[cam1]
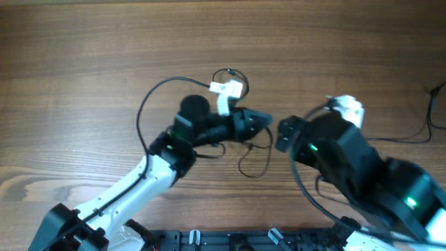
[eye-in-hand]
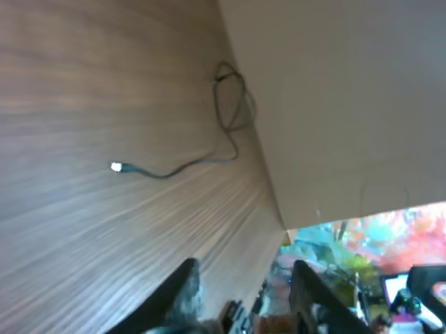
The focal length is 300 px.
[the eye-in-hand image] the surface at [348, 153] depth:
744mm.
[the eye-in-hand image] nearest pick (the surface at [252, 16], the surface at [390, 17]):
The surface at [390, 17].
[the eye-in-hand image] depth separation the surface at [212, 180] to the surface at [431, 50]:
83mm.
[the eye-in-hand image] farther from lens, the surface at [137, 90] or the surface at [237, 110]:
The surface at [237, 110].
